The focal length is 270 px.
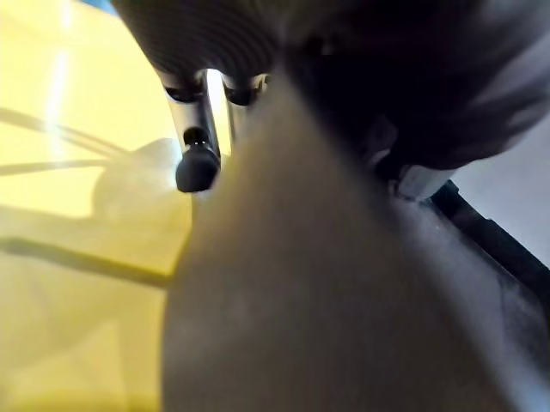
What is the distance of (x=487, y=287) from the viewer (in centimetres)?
6.6

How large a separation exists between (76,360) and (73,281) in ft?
0.103

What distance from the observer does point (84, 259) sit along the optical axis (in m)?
0.120

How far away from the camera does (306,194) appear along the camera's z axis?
0.071m

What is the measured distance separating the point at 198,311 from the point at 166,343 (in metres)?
0.014

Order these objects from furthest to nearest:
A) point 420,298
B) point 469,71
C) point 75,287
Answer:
point 75,287 > point 420,298 > point 469,71

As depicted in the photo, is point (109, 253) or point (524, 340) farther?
point (109, 253)

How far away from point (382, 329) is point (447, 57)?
4.9 cm

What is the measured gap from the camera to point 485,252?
7.8 centimetres

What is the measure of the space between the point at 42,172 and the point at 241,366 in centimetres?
13.1

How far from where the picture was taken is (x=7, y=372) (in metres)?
0.092

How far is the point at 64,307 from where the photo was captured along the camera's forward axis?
0.109 meters

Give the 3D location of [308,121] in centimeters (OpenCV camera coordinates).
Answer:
(0.6, -2.3, 6.3)

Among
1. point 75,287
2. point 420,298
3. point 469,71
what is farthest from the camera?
point 75,287

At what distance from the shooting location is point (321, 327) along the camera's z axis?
2.26 inches

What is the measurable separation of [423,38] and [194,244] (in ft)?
0.391

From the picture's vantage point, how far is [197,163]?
0.348 ft

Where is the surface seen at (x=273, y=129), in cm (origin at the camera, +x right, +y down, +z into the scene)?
(-0.2, -2.5, 7.2)

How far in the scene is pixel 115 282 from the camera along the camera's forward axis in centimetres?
12.1

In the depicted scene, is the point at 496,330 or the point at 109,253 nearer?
the point at 496,330

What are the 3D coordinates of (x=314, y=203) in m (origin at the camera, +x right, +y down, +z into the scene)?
(0.009, -0.004, 0.070)

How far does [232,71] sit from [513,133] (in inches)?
2.44
